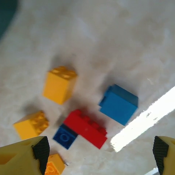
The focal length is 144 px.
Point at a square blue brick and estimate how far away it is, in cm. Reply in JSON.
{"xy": [119, 104], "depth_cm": 17.2}
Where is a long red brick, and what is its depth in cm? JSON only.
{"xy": [86, 128], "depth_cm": 19.8}
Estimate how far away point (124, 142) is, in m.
0.23
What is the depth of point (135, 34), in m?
0.17
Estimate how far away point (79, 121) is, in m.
0.20
